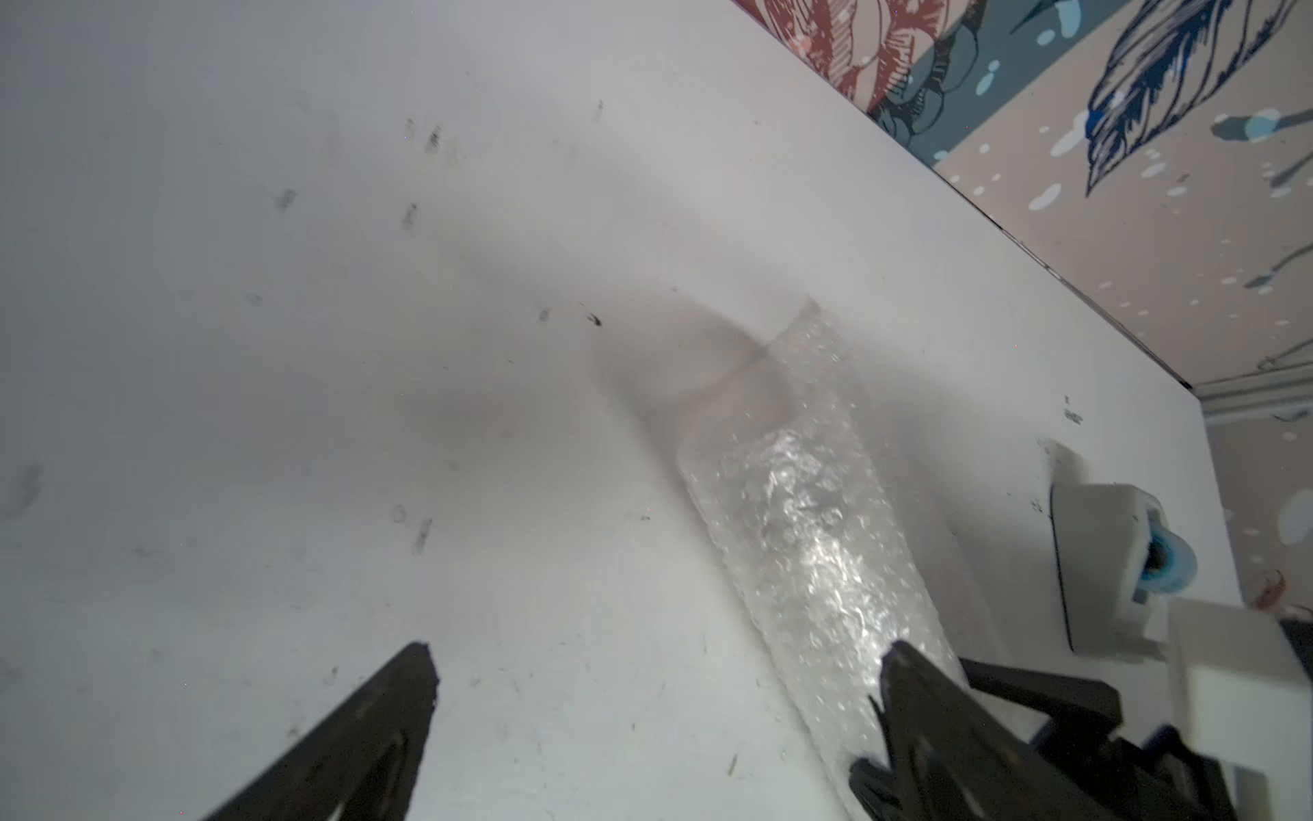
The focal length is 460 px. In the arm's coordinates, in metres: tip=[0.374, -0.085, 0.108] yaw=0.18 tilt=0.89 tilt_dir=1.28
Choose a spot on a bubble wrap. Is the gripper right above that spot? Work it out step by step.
Bubble wrap: pixel (827, 525)
Where the gripper would land: (533, 611)
Gap right in the image ≈ 0.089 m
Gap up in the image ≈ 0.029 m
Image right, in the arm's axes = (cos(yaw), sin(yaw)) = (cos(0.18), sin(0.18)) = (0.984, 0.179)
Image up, in the arm's axes = (-sin(yaw), cos(yaw)) = (-0.179, 0.984)
Move = gap right · image right + gap up · image up = 0.089 · (0.984, 0.179) + 0.029 · (-0.179, 0.984) = (0.082, 0.044) m
New position = tip + move = (0.374, -0.085) + (0.082, 0.044) = (0.456, -0.041) m
Length of the move = √(0.082² + 0.044²) = 0.093 m
Lined up (within 0.02 m)? 0.093 ≥ 0.02, so no
